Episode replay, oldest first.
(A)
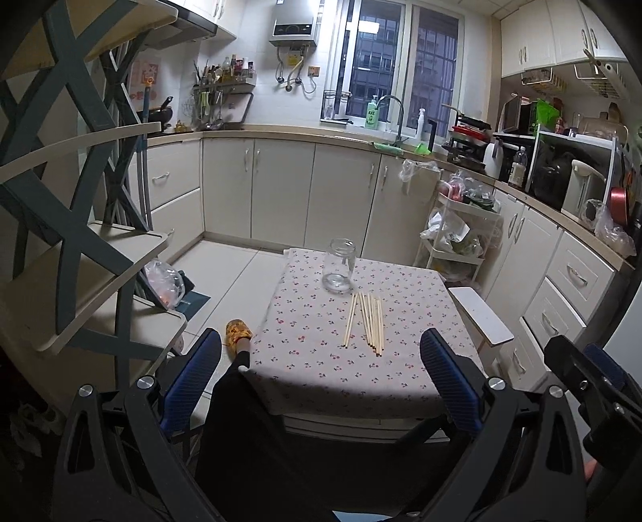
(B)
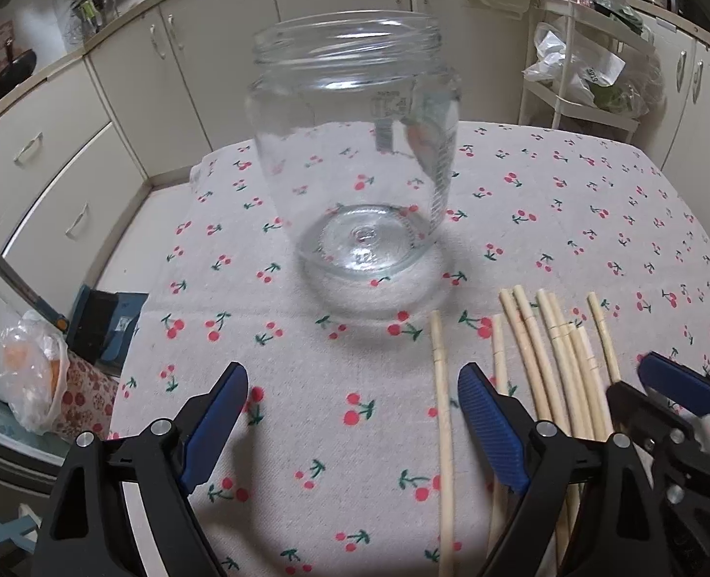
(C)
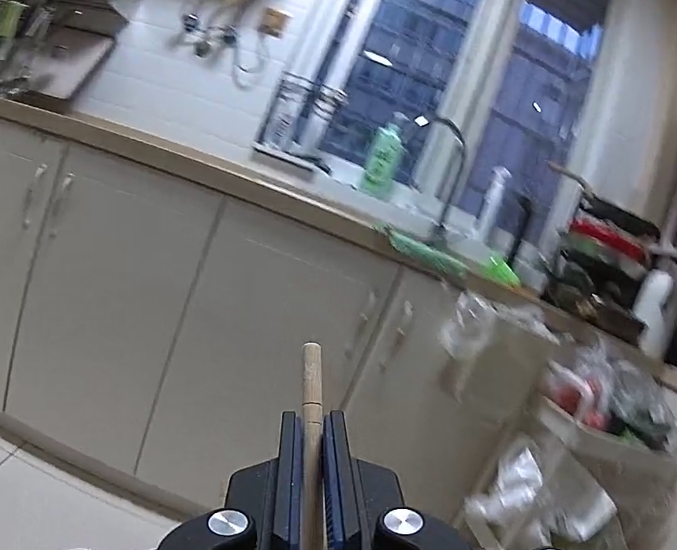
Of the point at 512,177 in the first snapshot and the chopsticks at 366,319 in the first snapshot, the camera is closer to the chopsticks at 366,319 in the first snapshot.
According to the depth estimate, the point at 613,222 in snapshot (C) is 1301mm from the camera.
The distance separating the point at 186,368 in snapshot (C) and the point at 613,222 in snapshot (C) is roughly 1253mm.
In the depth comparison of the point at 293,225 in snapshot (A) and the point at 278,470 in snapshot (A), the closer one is the point at 278,470 in snapshot (A).
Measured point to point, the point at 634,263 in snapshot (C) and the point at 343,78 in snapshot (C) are 1107mm apart.
